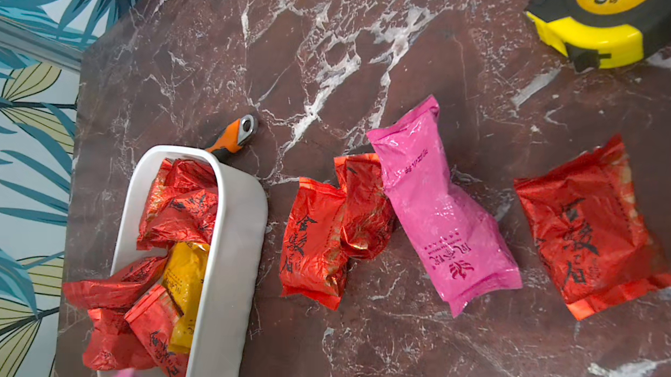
I need the width of the red sachet at (600,252). (in mm) Digits only.
52
How long is the red sachet at (600,252) (mm)? Digits only.
78
the depth at the pink tea bag at (453,231) (mm)? Digits only.
218
